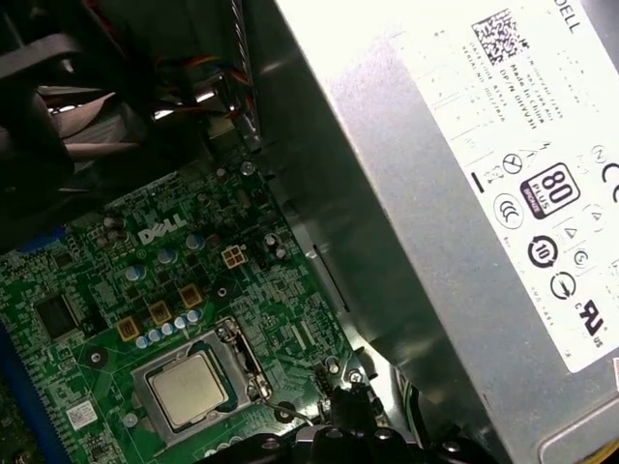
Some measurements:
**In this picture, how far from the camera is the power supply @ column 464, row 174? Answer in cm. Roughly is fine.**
Around 8 centimetres.

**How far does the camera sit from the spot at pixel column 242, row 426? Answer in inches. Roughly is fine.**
Around 8 inches.

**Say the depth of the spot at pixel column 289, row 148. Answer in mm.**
Around 147 millimetres.

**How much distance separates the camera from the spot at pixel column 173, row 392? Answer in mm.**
Around 203 millimetres.

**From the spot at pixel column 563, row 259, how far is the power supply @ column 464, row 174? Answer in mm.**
Around 28 millimetres.

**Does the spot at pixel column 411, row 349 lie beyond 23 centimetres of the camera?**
Nope.

